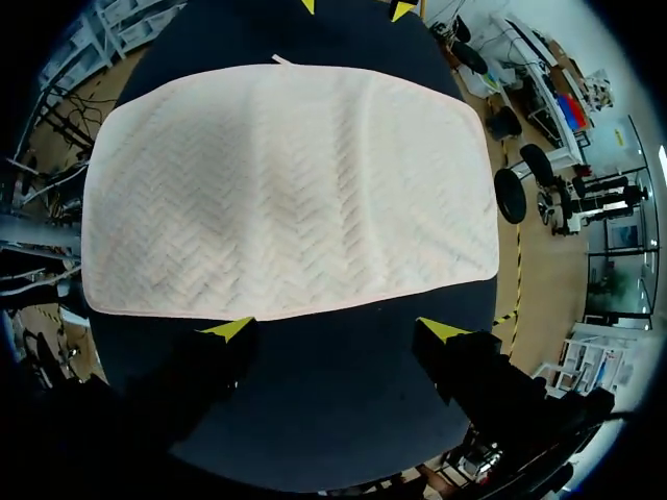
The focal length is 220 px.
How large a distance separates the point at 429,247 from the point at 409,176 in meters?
0.098

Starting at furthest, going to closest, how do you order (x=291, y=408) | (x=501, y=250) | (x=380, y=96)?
(x=501, y=250) > (x=380, y=96) > (x=291, y=408)

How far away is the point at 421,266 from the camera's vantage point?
0.869 ft

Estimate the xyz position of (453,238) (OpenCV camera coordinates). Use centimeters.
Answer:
(16.3, -1.4, 28.0)

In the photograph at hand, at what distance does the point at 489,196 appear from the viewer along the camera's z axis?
304mm

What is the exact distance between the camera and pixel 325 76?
0.833 feet

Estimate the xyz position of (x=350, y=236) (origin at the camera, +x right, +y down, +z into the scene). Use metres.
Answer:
(0.014, -0.012, 0.247)

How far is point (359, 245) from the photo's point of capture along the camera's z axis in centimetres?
24.8

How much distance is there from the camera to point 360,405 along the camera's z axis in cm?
24.1

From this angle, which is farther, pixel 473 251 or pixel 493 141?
pixel 493 141

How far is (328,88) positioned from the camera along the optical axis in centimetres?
25.7

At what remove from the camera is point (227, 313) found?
0.702 feet

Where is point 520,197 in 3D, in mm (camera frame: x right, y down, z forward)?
(958, -265, 839)

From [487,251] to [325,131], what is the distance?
0.988ft

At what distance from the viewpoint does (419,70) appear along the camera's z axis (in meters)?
0.293

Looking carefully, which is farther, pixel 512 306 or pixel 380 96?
pixel 512 306

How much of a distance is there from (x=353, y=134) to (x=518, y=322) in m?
1.883

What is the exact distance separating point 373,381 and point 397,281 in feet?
0.452

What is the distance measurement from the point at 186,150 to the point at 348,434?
0.452 m

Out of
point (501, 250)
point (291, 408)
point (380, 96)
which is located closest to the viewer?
point (291, 408)

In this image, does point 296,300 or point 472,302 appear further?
point 472,302

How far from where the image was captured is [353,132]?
0.259 m

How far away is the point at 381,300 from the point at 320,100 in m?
0.278
